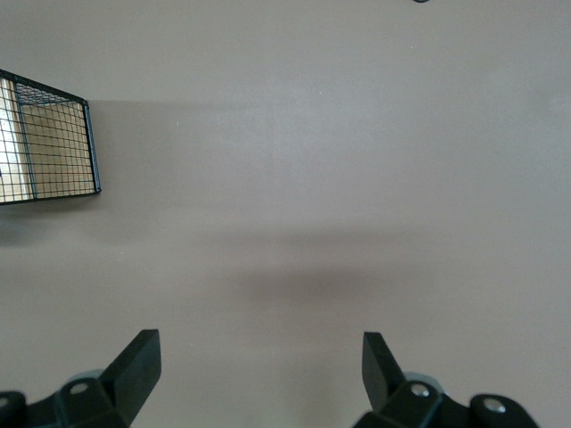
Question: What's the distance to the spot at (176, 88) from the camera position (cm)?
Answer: The depth is 56.0 cm.

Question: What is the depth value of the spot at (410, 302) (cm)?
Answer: It's about 60.1 cm away.

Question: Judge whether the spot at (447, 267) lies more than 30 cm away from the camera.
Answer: Yes

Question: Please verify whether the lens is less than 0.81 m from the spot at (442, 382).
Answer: Yes

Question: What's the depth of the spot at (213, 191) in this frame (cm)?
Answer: It's roughly 58.3 cm from the lens.

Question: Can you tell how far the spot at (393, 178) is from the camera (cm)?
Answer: The camera is 57.1 cm from the spot at (393, 178).

